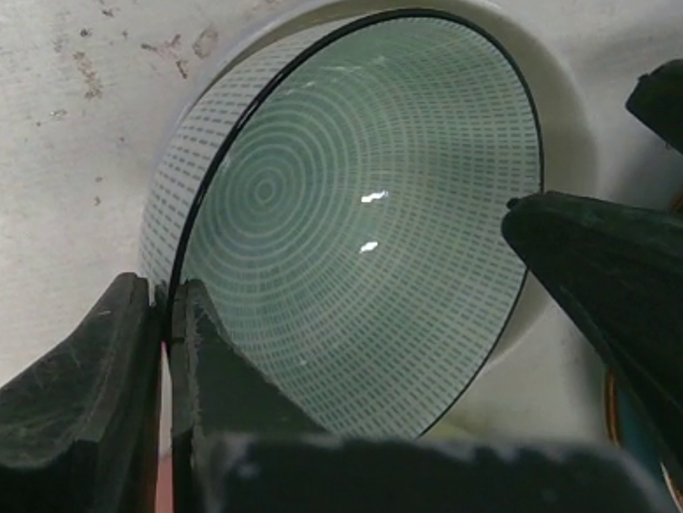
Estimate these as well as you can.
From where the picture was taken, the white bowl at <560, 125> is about 0.277 m away.
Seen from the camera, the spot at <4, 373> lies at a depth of 0.256 m.
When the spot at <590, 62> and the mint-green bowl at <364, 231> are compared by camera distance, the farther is the spot at <590, 62>.
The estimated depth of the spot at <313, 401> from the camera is 0.197 m.
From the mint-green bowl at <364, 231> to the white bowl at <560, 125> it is 0.107 m.
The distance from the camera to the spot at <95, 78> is 0.227 m.
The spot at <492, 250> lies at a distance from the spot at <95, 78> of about 0.128 m.
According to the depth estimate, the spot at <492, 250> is 0.207 m from the camera.
